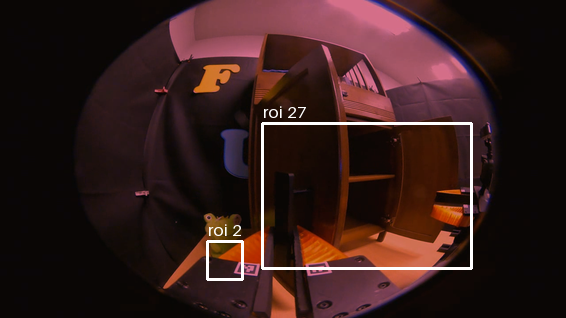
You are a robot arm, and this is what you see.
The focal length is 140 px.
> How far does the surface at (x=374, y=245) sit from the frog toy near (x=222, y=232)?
59.3 cm
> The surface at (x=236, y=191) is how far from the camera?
70.1 cm
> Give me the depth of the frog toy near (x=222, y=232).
37.3 cm
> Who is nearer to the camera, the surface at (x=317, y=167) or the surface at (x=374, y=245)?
The surface at (x=317, y=167)
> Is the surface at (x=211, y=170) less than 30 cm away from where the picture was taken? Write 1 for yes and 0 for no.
0
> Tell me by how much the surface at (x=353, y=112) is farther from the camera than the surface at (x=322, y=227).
25.7 cm
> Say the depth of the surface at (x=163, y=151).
58.5 cm
